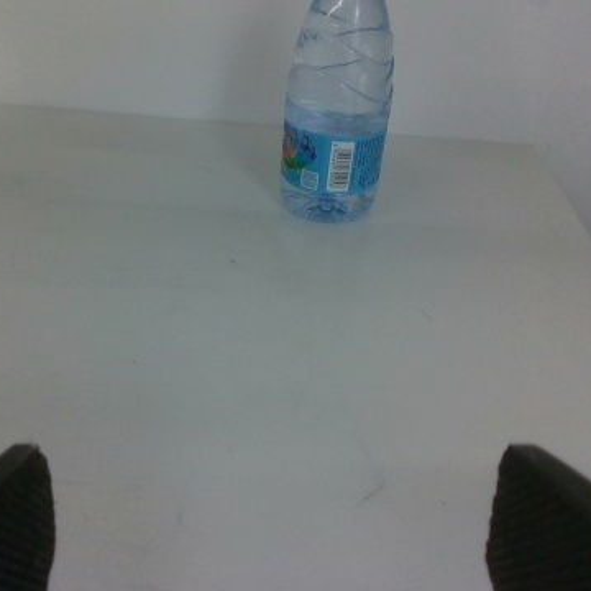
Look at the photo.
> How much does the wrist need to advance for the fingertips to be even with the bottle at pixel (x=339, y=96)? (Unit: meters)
0.355 meters
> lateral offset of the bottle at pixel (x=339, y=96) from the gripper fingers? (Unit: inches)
Right by 2.1 inches
